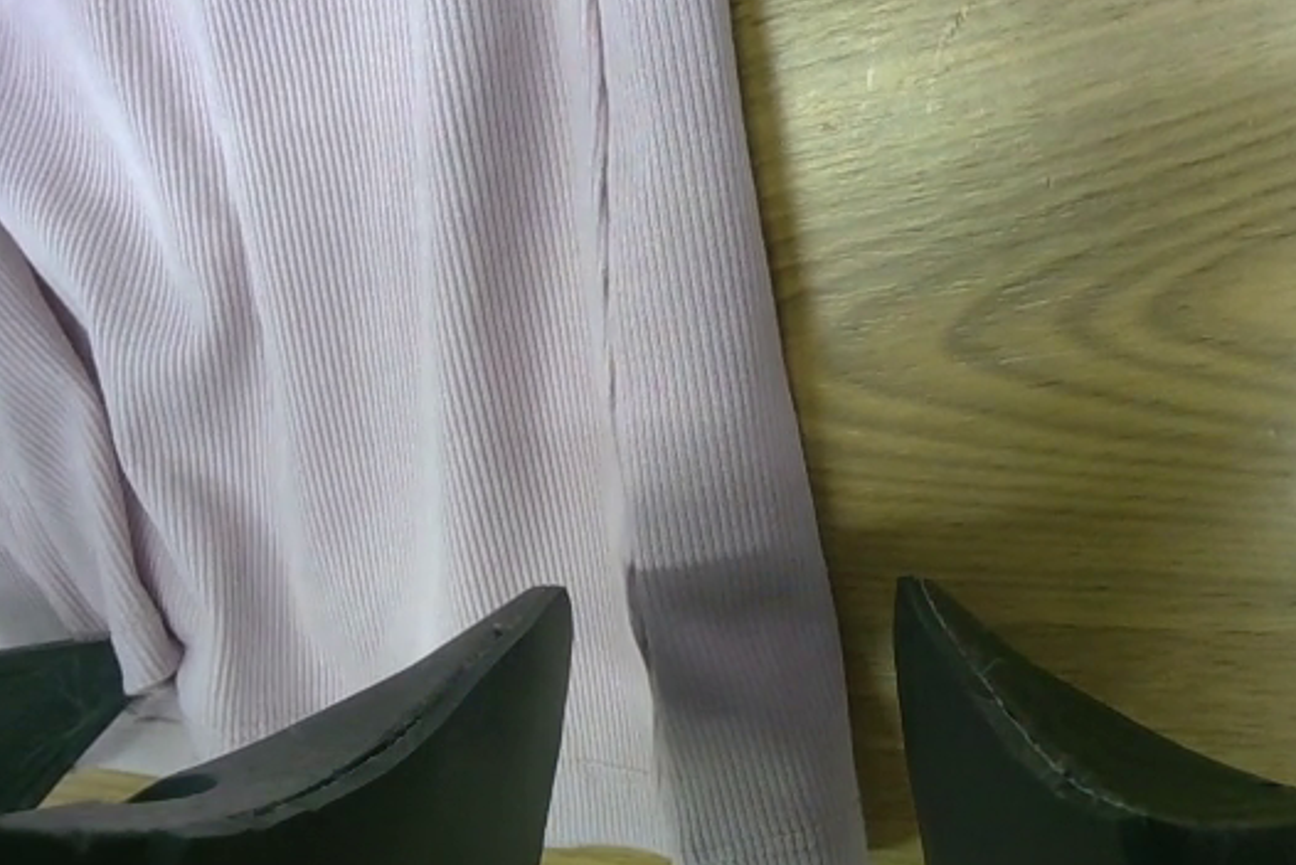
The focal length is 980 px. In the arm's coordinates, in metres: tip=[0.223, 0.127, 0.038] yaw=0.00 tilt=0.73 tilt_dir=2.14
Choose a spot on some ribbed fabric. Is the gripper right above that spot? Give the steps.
Ribbed fabric: at (373, 314)
Spot straight below the gripper: (729, 605)
Offset right in the image ≈ -0.080 m
Offset up in the image ≈ 0.041 m
Image right, in the arm's axes = (cos(yaw), sin(yaw)) = (cos(0.00), sin(0.00)) = (1.000, 0.000)
Image up, in the arm's axes = (-sin(yaw), cos(yaw)) = (0.000, 1.000)
Move = offset right × image right + offset up × image up = -0.080 × (1.000, 0.000) + 0.041 × (0.000, 1.000) = (-0.080, 0.041) m
New position = tip + move = (0.223, 0.127) + (-0.080, 0.041) = (0.143, 0.168) m
Length of the move = √((-0.080)² + 0.041²) = 0.090 m
Lined up (within 0.02 m)? 0.090 ≥ 0.02, so no
